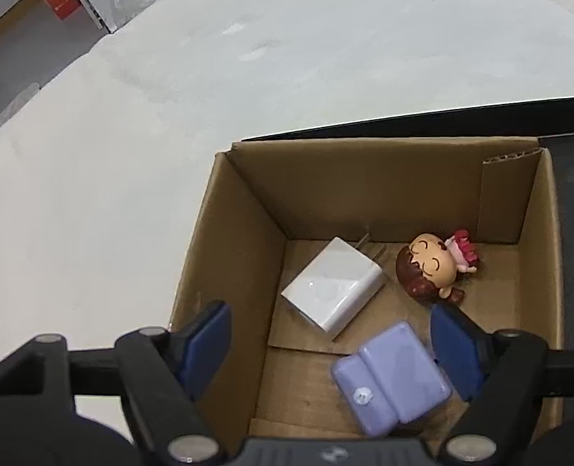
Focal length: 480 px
Compute the depth of the surface at (164, 3) in camera coordinates. Report lengths in inches.
Answer:
approximately 21.6in
From this vantage point, how far off is the surface at (361, 185)? Report lengths in inches.
Answer:
approximately 9.0in
Can you tell how far the surface at (349, 401) is from the camera? Report lengths in inches.
Answer:
approximately 8.0in
